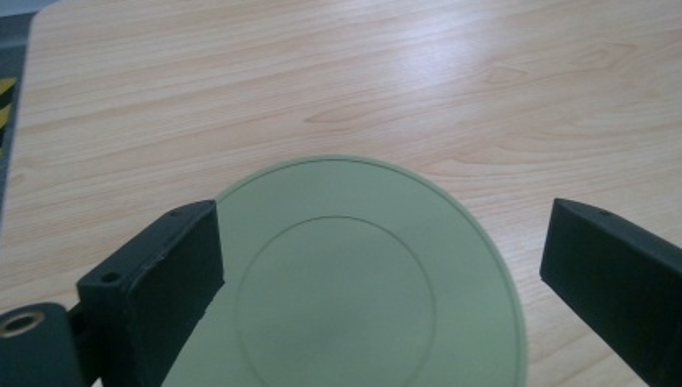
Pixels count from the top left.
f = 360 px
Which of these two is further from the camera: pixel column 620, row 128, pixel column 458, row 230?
pixel column 620, row 128
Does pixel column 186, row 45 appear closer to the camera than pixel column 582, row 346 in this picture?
no
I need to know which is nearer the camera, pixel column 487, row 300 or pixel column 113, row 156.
pixel column 487, row 300
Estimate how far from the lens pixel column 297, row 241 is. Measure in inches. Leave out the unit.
6.7
